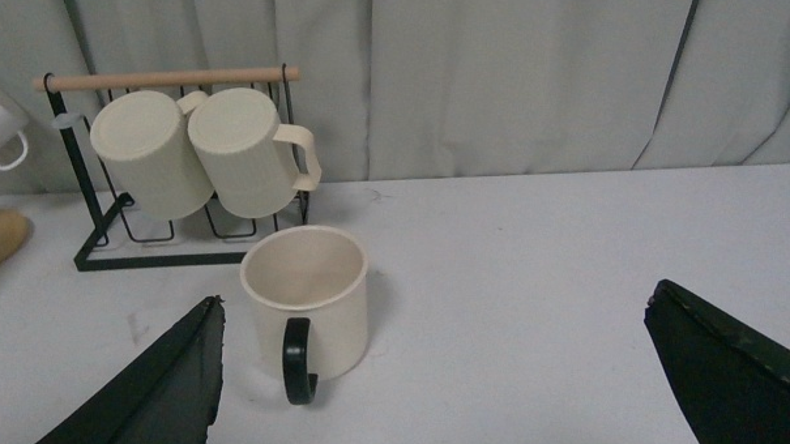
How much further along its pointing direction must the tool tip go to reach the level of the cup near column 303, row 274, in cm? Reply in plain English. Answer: Moving straight along its axis, the tool tip reaches the level of the cup near column 303, row 274 after 27.1cm.
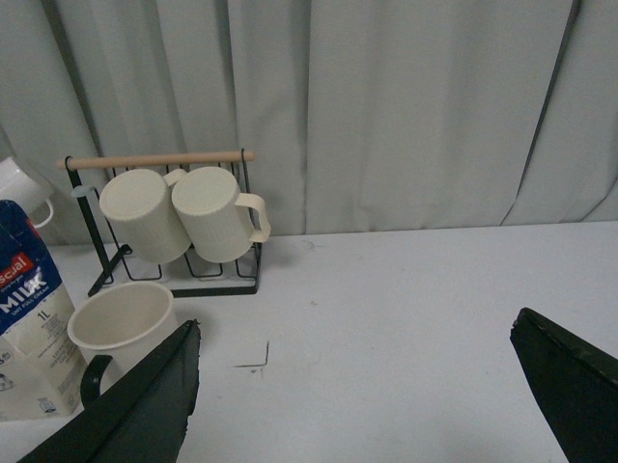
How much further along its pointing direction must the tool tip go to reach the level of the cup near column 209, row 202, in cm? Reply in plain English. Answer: Moving straight along its axis, the tool tip reaches the level of the cup near column 209, row 202 after 30.5cm.
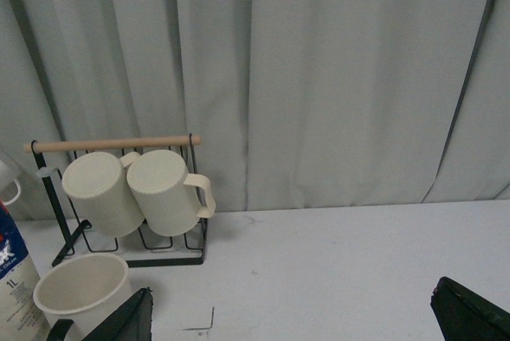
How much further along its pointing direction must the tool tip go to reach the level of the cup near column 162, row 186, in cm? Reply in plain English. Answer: Moving straight along its axis, the tool tip reaches the level of the cup near column 162, row 186 after 29.9cm.
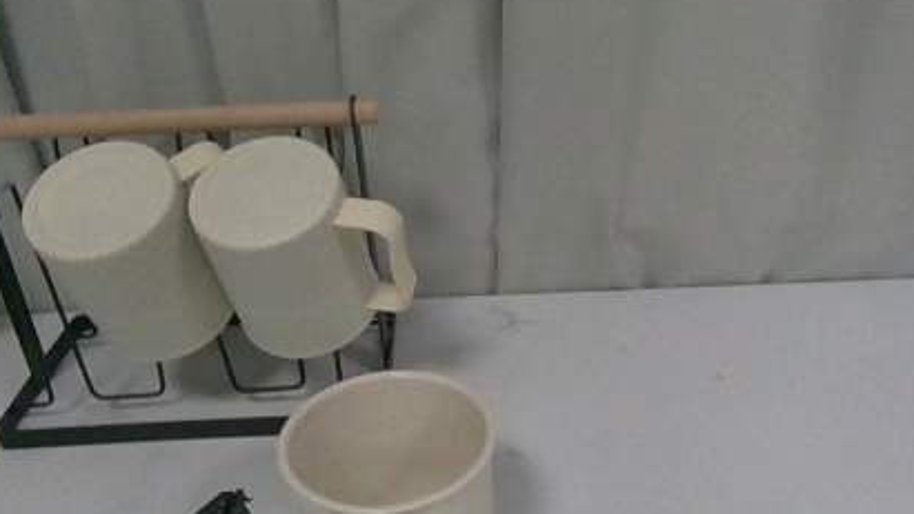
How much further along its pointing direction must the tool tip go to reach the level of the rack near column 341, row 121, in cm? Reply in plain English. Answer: Moving straight along its axis, the tool tip reaches the level of the rack near column 341, row 121 after 38.5cm.
